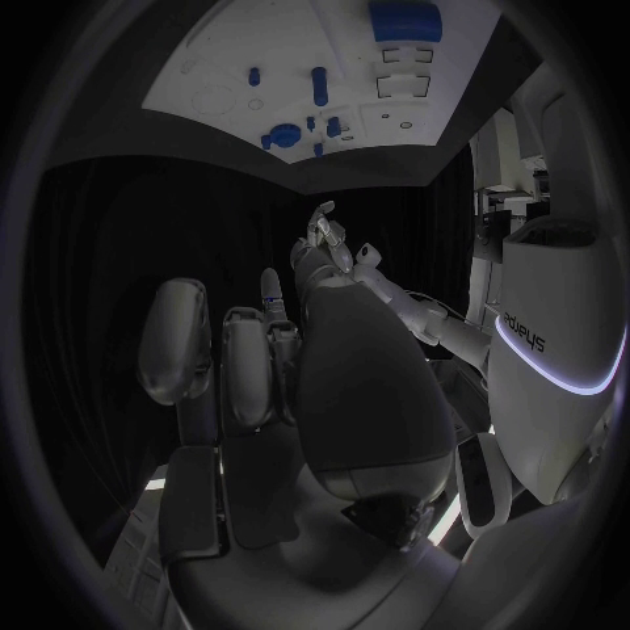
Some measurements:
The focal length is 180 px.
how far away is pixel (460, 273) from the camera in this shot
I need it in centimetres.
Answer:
109.1 centimetres
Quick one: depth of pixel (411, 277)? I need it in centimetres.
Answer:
118.9 centimetres
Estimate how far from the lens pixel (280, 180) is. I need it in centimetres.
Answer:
56.2 centimetres
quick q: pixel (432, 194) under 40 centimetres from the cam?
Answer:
no
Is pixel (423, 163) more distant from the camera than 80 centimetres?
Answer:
no
